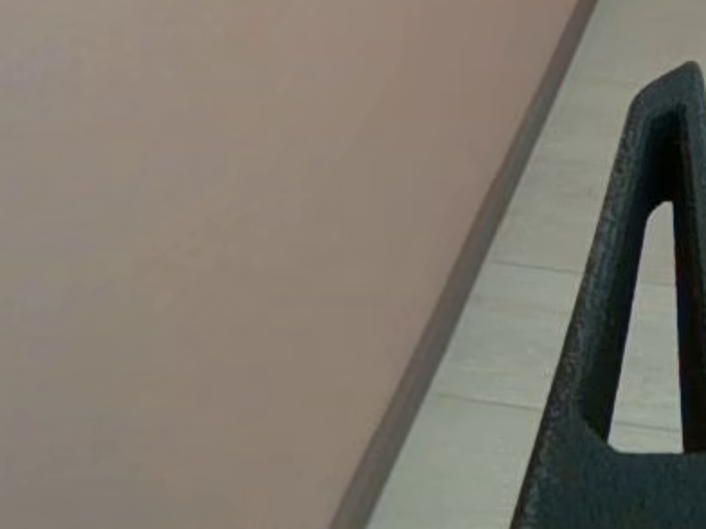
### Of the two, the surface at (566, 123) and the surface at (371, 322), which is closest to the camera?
The surface at (371, 322)

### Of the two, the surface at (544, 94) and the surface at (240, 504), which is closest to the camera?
The surface at (240, 504)

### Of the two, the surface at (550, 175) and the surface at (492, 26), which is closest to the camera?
The surface at (492, 26)

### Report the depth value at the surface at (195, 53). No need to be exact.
63 centimeters

